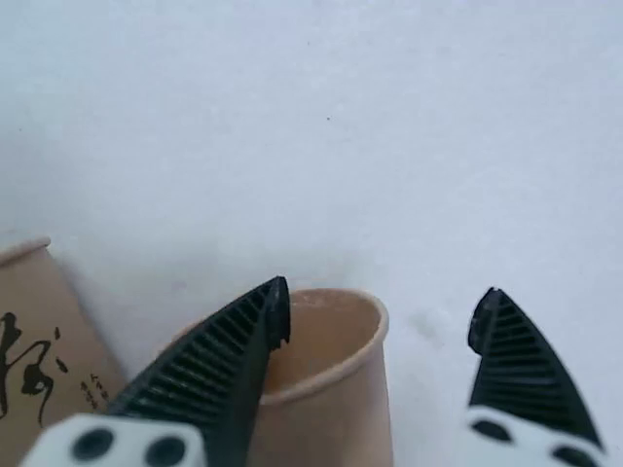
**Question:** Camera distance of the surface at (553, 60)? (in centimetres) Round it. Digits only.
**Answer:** 18

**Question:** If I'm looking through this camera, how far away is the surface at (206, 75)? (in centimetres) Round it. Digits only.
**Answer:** 18

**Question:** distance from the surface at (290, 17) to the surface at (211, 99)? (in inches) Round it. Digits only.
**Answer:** 2

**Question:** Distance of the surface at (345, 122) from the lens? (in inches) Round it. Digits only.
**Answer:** 7

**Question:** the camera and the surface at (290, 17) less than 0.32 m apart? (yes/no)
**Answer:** yes

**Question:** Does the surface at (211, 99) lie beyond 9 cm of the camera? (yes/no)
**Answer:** yes

